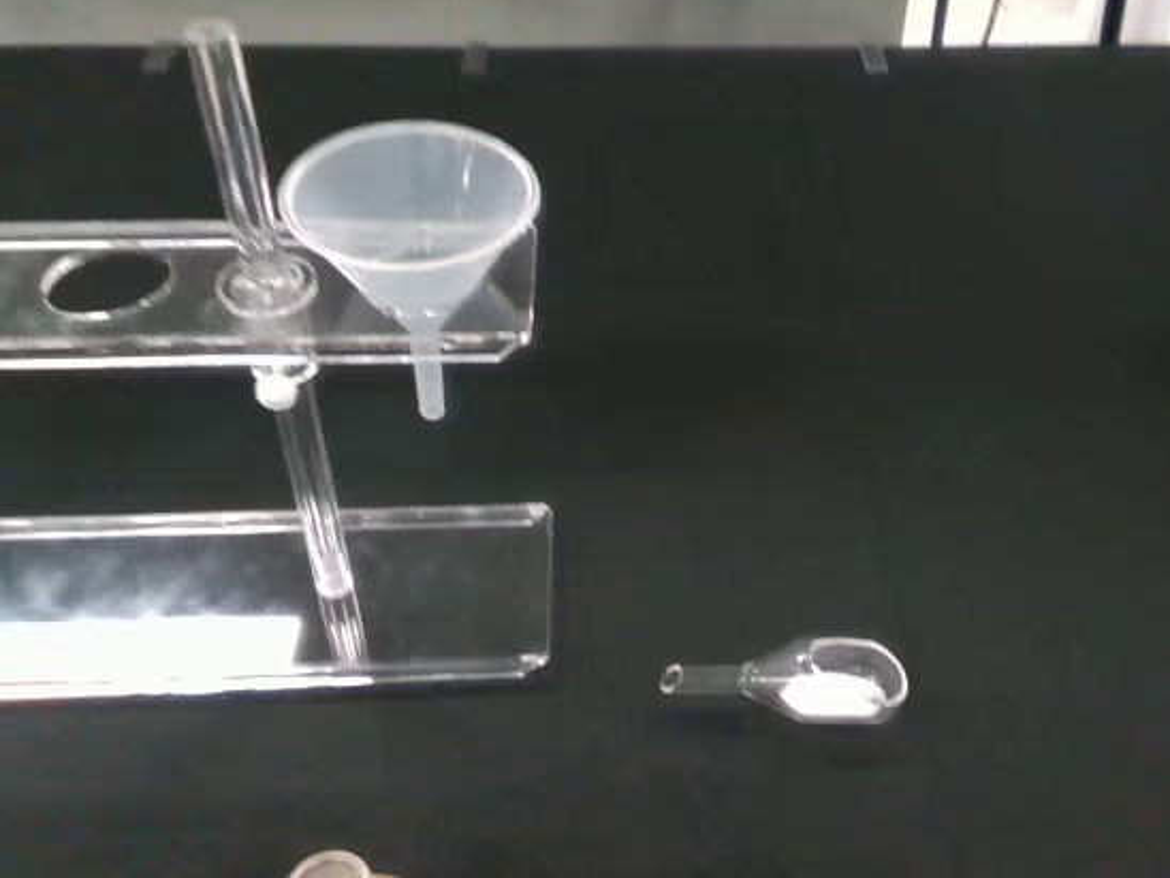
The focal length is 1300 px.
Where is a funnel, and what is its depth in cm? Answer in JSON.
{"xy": [410, 204], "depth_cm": 49.0}
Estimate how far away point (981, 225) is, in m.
0.855
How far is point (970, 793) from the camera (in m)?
0.543
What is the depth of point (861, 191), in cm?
88.1
